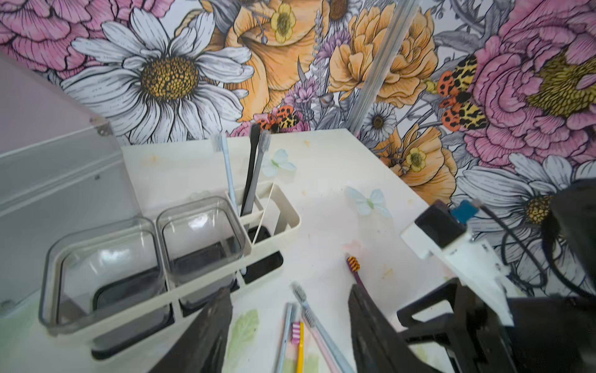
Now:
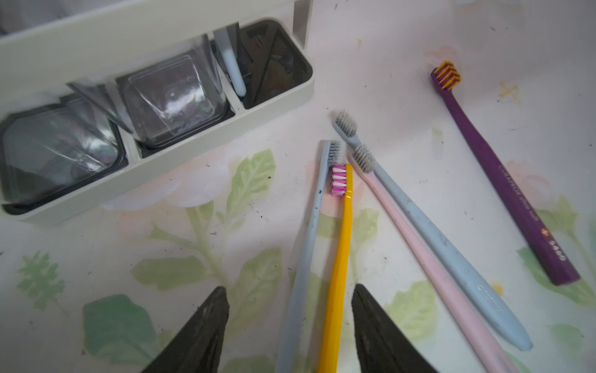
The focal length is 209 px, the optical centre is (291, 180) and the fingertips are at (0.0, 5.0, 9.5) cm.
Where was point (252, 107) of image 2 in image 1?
[249, 283]
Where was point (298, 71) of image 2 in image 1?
[275, 258]
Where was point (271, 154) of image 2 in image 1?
[257, 312]
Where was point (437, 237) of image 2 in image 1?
out of view
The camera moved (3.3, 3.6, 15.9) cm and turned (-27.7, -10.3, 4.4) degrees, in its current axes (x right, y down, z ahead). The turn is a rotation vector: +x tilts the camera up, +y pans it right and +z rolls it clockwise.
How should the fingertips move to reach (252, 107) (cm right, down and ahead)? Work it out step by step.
In image 1: (249, 283)
Lens distortion: small, but non-square pixels can throw off triangulation
Estimated depth ~ 16.0 cm
Right of the camera ~ -3.0 cm
Down from the camera ~ -5.2 cm
From the fingertips = (right, down, depth) - fingertips = (-3.0, -5.2, 16.0) - (0.0, 5.0, 9.5) = (-3.0, -10.2, 6.5) cm
Would the fingertips close on that exact spot? no
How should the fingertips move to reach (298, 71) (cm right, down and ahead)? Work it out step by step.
In image 1: (275, 258)
Lens distortion: small, but non-square pixels can throw off triangulation
Estimated depth ~ 17.5 cm
Right of the camera ~ 0.6 cm
Down from the camera ~ -8.6 cm
From the fingertips = (right, down, depth) - fingertips = (0.6, -8.6, 17.5) - (0.0, 5.0, 9.5) = (0.6, -13.6, 8.0) cm
Would the fingertips close on that exact spot? no
